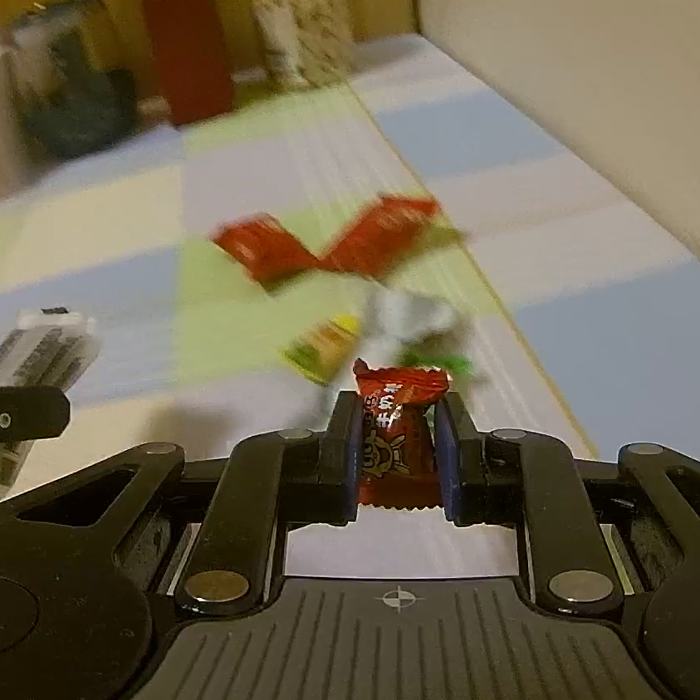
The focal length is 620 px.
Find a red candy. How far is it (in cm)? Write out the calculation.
Position in the image: (258, 243)
Edge pixels: (247, 270), (285, 230)
Apparent size = √((285 - 247)² + (270 - 230)²) = 55 px
Actual size ≈ 3.3 cm
Distance from the camera = focal length · actual size / apparent size = 620 · 3.3 / 55 = 37.2 cm
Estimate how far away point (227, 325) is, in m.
0.338
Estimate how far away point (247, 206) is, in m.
0.446
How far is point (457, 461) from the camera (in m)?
0.099
